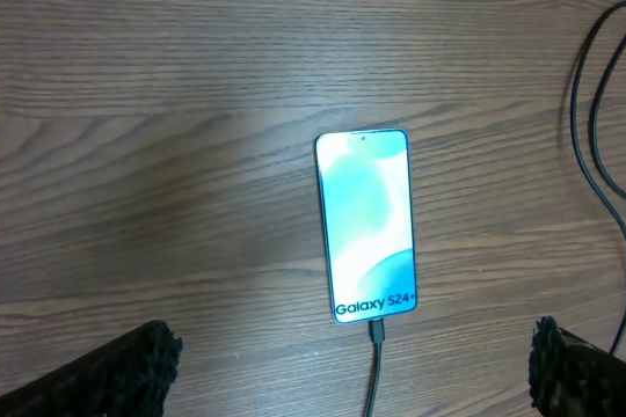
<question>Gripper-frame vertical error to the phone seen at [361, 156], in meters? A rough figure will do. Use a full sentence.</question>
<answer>The up/down offset of the phone seen at [361, 156] from the tool axis, in the tool frame, is 0.02 m down.</answer>
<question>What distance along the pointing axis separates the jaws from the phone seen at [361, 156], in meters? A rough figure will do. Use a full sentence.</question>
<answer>Ignoring sideways offset, the phone seen at [361, 156] is ahead of the fingertips along the gripper's axis by 0.22 m.</answer>
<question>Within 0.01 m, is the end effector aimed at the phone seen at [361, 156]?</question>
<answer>no</answer>
